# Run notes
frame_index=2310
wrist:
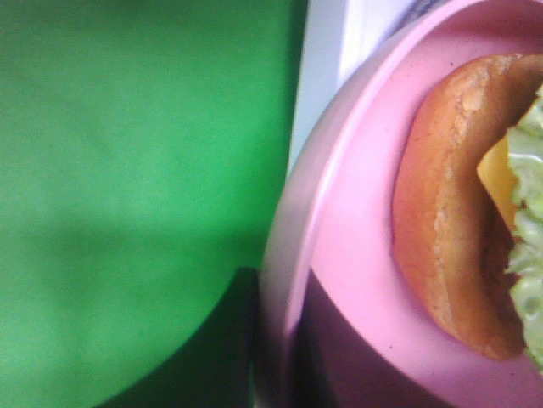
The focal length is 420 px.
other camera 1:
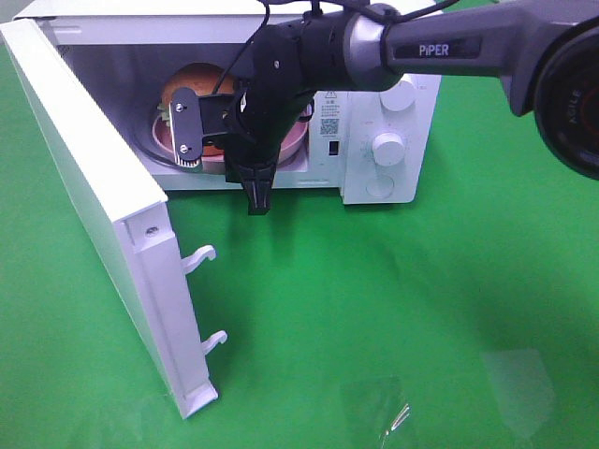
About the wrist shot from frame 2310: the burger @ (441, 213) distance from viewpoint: 13.3 cm
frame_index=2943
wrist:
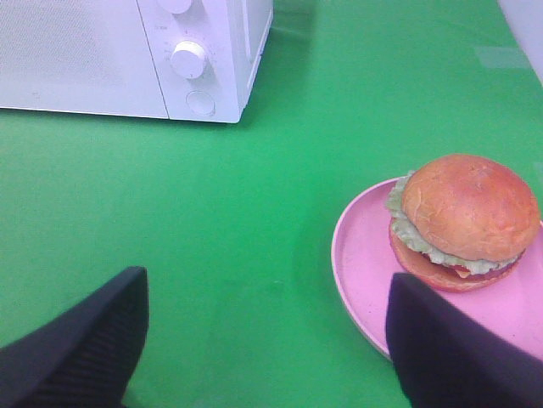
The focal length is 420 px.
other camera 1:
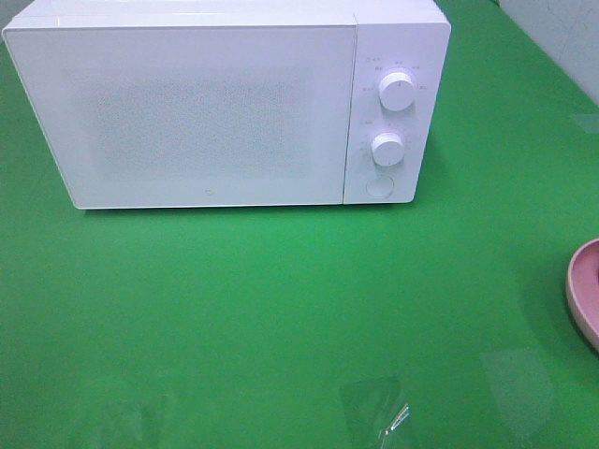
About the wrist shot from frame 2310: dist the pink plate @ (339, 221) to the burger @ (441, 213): 3.2 cm
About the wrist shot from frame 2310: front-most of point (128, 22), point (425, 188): point (425, 188)
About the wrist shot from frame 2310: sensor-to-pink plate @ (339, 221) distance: 13.4 cm
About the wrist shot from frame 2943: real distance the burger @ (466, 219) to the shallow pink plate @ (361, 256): 10.6 cm
